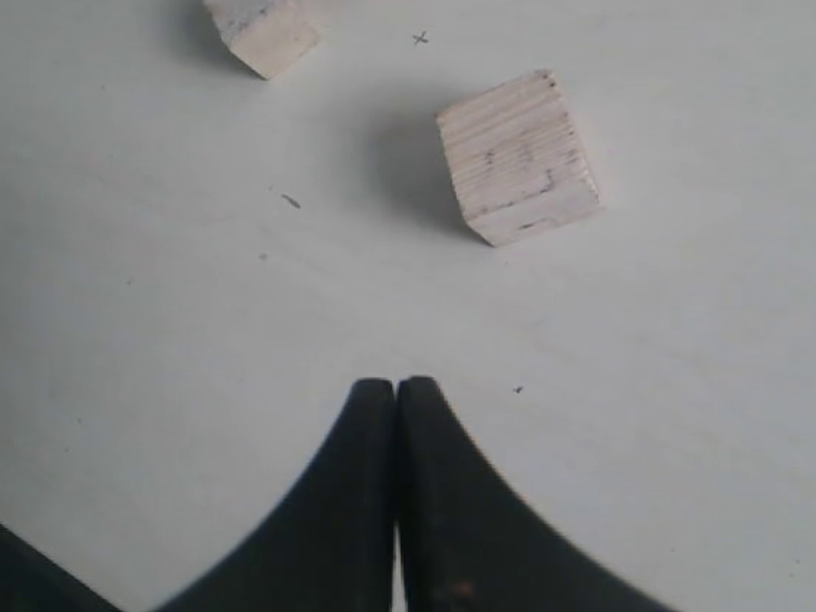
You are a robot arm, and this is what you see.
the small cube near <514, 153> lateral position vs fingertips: Right by 5.0 cm
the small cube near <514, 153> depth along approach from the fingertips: 17.5 cm
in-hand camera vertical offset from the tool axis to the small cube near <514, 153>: Up by 0.3 cm
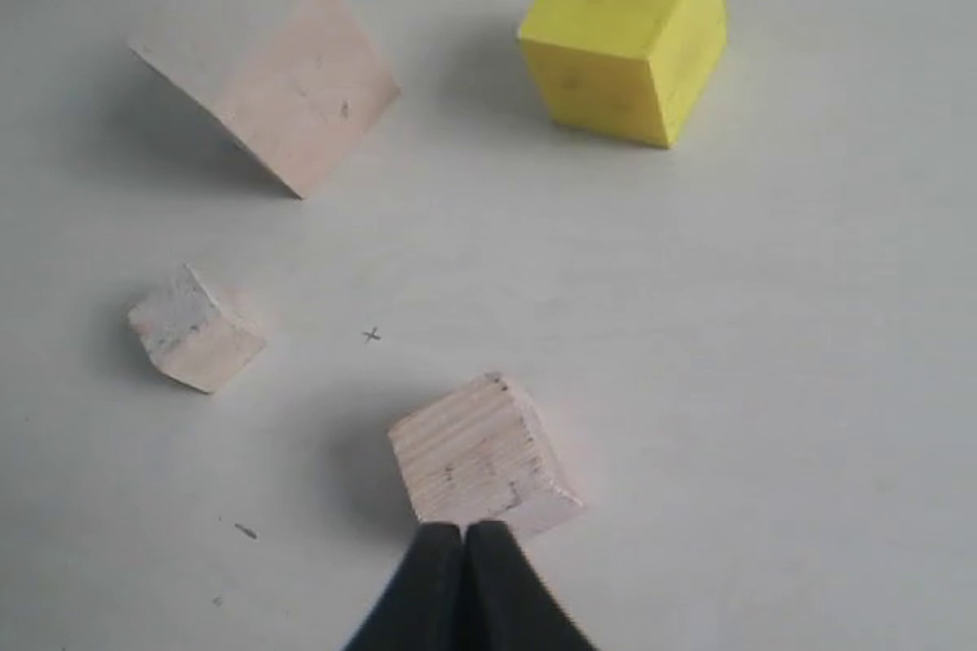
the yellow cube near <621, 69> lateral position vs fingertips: Right by 6.7 cm
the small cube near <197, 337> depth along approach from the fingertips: 25.3 cm
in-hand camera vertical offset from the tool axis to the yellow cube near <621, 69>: Up by 7.0 cm
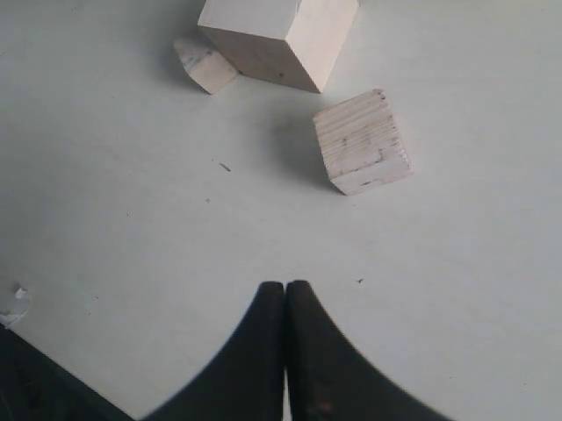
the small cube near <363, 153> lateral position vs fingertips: Right by 5.5 cm
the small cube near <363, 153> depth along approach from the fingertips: 16.9 cm
